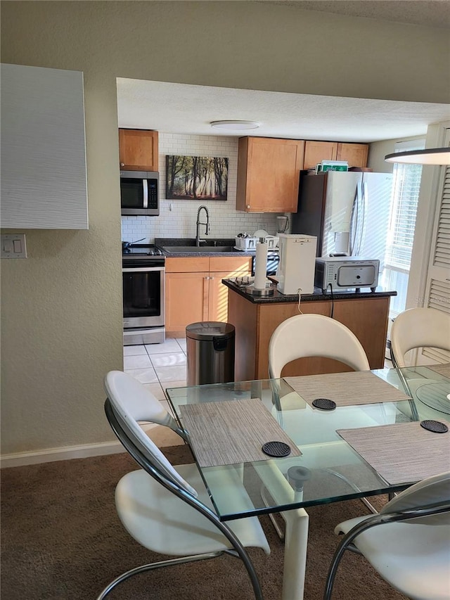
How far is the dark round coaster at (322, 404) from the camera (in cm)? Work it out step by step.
Edge pixels: (311, 403), (336, 406)
Actual size ≈ 9.6 cm
Apparent size = √((336 - 311)² + (406 - 403)²) = 25 px
Focal length ≈ 460 px
Depth = focal length × actual size / apparent size = 460 × 9.6 / 25 = 176.6 cm
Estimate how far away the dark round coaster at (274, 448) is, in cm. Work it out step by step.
Edge pixels: (261, 449), (290, 449)
Actual size ≈ 9.3 cm
Apparent size = 290 - 261 = 29 px
Depth = focal length × actual size / apparent size = 460 × 9.3 / 29 = 147.5 cm
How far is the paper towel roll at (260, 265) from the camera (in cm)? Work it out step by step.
Edge pixels: (262, 242), (259, 290)
Actual size ≈ 30.6 cm
Apparent size = √((262 - 259)² + (290 - 242)²) = 48 px
Depth = focal length × actual size / apparent size = 460 × 30.6 / 48 = 293.2 cm
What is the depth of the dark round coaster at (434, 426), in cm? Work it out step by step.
Edge pixels: (420, 423), (448, 430)
Actual size ≈ 10.4 cm
Apparent size = √((448 - 420)² + (430 - 423)²) = 29 px
Depth = focal length × actual size / apparent size = 460 × 10.4 / 29 = 165.0 cm
